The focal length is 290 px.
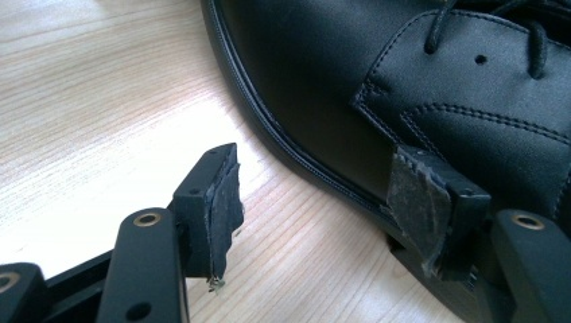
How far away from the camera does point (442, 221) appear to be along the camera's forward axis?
74 millimetres

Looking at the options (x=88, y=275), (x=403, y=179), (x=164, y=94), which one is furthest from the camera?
(x=164, y=94)

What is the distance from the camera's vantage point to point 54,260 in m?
0.117

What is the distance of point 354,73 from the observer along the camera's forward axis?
0.117m

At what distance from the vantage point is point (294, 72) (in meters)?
0.130

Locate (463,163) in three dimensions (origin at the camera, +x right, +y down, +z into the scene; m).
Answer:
(0.053, 0.001, 0.086)

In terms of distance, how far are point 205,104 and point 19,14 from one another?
0.099 meters

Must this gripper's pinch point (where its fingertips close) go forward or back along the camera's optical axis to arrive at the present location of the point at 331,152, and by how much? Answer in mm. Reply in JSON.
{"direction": "forward", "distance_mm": 26}

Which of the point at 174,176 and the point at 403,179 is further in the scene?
the point at 174,176

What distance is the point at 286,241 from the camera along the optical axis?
0.486 ft

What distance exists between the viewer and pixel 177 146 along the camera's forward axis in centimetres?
14.7

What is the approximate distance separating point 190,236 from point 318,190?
98mm

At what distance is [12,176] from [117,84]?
6.1cm

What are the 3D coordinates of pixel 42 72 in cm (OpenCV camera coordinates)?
(-11.7, -4.3, 13.9)

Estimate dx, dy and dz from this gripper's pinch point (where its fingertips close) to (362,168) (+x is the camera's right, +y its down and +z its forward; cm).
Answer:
(2.3, 0.1, 1.1)

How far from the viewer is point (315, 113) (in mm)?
131

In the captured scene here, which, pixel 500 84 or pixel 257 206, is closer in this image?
pixel 500 84

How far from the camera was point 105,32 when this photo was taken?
0.510 feet

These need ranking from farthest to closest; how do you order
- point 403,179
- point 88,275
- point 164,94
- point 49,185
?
point 164,94, point 49,185, point 403,179, point 88,275

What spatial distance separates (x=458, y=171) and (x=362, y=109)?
1.70 inches

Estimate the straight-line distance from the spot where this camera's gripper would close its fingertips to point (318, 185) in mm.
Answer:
45

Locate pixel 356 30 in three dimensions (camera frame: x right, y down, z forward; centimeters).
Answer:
(2.9, -5.3, 11.8)

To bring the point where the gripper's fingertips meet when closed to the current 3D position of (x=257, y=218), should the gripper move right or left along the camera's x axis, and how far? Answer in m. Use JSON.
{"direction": "left", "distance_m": 0.024}

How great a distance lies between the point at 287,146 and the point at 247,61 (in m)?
0.047

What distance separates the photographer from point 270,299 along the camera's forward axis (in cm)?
13.7
